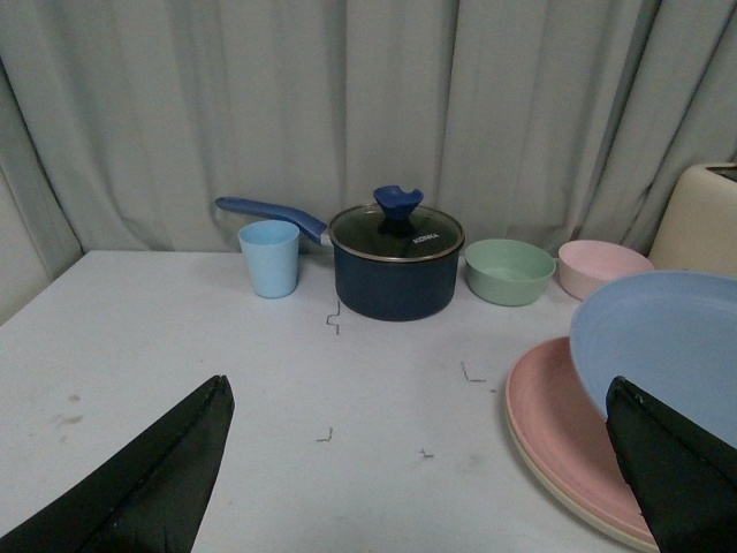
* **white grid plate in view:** No
* **closer to viewer the spot at <688, 516> vs the spot at <221, 523>:** The spot at <688, 516>
* **pink plate pixel:** <554, 402>
* **distance from camera to the spot at <631, 232>:** 667 mm
* **blue plate pixel:** <668, 347>
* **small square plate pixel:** Not in the image
